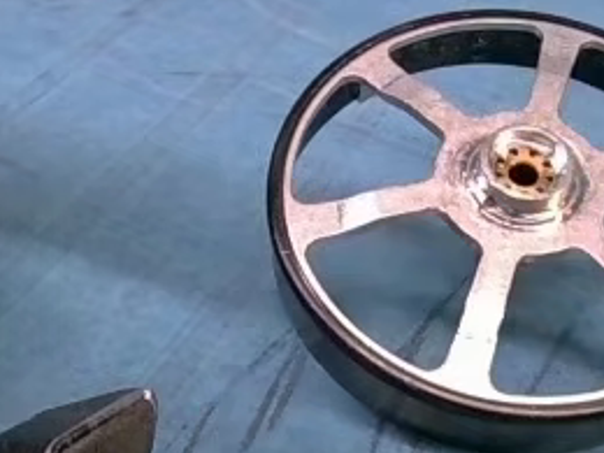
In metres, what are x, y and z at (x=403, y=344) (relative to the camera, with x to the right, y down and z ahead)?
(0.019, 0.022, 0.165)

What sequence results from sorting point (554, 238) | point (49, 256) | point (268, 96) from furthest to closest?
point (268, 96) → point (49, 256) → point (554, 238)

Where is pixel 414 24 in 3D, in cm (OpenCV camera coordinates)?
(2.2, -3.8, 17.6)

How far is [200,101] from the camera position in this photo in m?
0.226

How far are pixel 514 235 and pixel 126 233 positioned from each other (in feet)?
0.264

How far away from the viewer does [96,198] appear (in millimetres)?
197

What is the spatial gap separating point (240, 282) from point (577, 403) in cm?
7.0

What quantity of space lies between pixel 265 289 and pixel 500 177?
0.050 m

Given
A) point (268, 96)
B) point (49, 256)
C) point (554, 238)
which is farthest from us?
point (268, 96)

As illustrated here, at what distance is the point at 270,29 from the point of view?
25.5cm

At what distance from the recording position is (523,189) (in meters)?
0.150

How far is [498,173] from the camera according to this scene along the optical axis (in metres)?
0.153

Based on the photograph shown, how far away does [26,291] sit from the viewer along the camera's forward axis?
175mm

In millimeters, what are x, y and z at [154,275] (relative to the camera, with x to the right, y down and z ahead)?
(-28, 10, 178)

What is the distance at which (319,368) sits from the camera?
159 mm

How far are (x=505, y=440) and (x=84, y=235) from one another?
95 millimetres

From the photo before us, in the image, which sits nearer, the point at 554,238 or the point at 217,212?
the point at 554,238

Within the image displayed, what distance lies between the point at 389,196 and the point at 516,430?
0.143 feet

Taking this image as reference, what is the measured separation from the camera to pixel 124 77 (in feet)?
0.769

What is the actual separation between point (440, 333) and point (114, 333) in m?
0.059

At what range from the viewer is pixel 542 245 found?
147mm

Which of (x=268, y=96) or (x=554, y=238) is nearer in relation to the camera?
(x=554, y=238)
